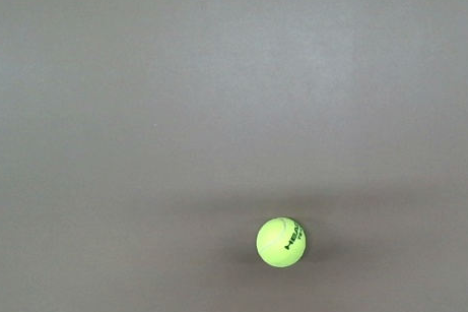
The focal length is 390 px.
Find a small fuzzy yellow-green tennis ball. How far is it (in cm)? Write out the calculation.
Location: (281, 235)
Endpoints: (281, 217), (281, 266)
Apparent span = 266 - 217 = 49 px
Real span ~ 6.1 cm
Depth = focal length * real span / apparent span = 390 * 6.1 / 49 = 48.6 cm
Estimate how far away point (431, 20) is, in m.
0.50
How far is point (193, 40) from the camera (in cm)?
51.8
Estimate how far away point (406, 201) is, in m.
0.55
